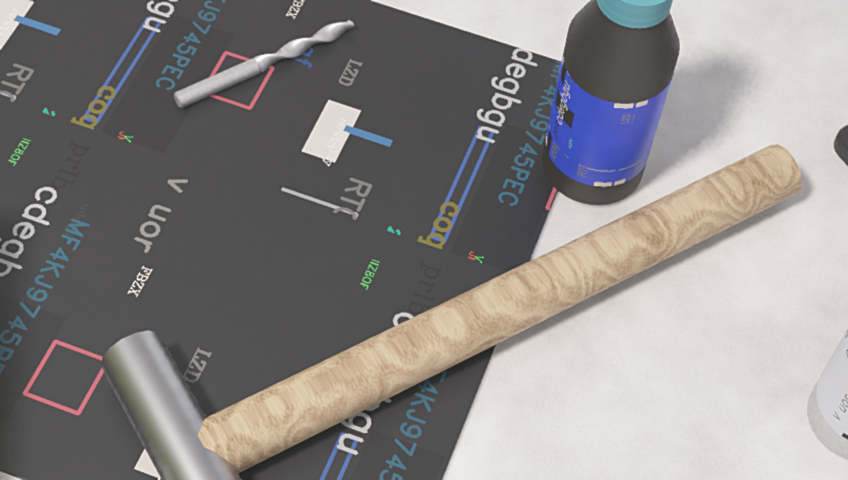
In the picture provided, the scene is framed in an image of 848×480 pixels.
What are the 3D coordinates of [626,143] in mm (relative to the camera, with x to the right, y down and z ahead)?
(86, -41, 650)

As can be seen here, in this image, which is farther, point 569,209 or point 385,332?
point 569,209

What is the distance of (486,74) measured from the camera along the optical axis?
0.72 meters

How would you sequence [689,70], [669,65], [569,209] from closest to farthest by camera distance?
[669,65], [569,209], [689,70]

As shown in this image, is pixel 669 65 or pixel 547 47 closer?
pixel 669 65

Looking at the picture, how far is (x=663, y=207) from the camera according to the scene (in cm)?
65.8

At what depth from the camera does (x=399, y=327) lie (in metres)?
0.62

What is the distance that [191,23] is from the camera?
0.73m

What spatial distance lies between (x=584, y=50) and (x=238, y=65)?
178mm

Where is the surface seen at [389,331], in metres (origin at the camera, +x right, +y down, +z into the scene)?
(-0.014, 0.037, 0.621)

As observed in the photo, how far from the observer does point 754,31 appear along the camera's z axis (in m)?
0.75

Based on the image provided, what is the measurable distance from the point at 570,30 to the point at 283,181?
0.15 metres

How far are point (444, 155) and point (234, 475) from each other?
0.627 ft

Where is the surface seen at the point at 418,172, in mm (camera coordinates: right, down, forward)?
(-2, -31, 692)

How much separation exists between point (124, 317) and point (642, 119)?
0.765 feet

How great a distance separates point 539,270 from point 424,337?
5.9 cm

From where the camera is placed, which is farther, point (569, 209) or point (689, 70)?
point (689, 70)

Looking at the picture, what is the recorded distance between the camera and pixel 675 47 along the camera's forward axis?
2.036 feet

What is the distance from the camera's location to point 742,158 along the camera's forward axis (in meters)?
0.68

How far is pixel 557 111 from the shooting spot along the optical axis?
65.7 cm

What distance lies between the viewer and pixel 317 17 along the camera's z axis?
2.425ft

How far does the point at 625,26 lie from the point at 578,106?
48 millimetres

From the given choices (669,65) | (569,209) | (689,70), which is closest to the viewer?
(669,65)
